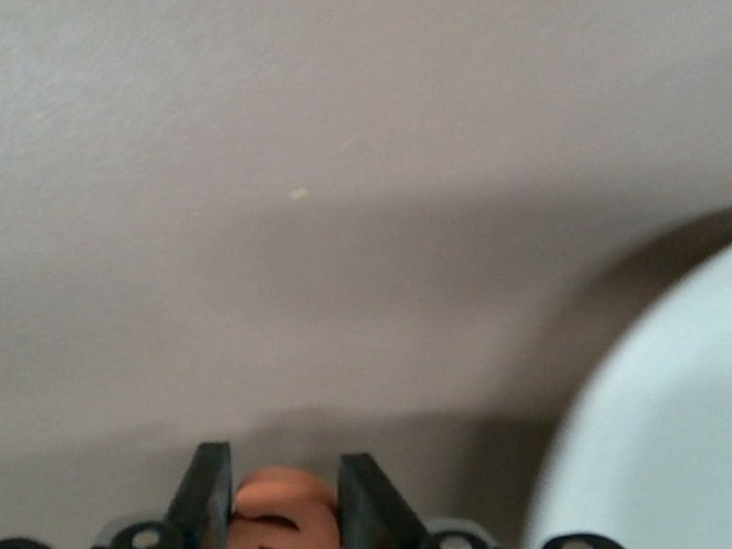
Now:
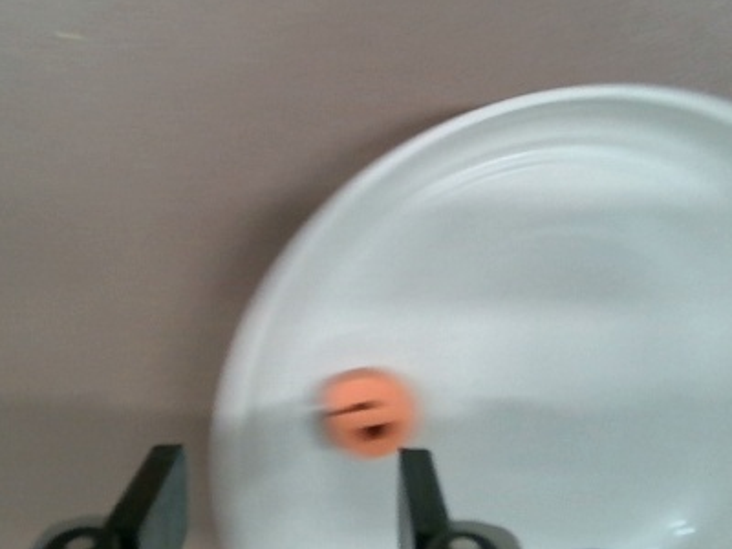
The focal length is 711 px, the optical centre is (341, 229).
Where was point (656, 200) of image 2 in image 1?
out of view
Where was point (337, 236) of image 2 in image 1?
[619, 377]
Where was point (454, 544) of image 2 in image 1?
on the gripper
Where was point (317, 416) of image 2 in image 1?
out of view
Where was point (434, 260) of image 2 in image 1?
[710, 381]
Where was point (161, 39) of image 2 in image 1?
[390, 185]
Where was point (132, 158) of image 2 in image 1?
[371, 312]
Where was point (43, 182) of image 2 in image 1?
[280, 348]
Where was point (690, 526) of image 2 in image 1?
out of view
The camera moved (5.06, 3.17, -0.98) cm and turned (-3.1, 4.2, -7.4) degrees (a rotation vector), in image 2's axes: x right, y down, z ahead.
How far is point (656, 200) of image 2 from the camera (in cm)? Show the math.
Match in image 1: out of view, so can't triangulate
Depth by eye: about 19.8 cm
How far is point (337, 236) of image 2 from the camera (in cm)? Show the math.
Match in image 1: (619, 377)
Lens distortion: small
Corrected for the turn = (619, 377) rotated by (3.1, -4.2, 7.4) degrees = (540, 364)
Disparity in x = 540 - 337 = 203 px
Pixels from centre = 540 - 341 = 199 px
Depth = (focal length * move right - pixels from centre * move ahead) / disparity = (711 * 5.06 - 199 * (-0.98)) / 203 = (3597.66 - (-195.02)) / 203 = 3792.68 / 203 = 18.7 cm
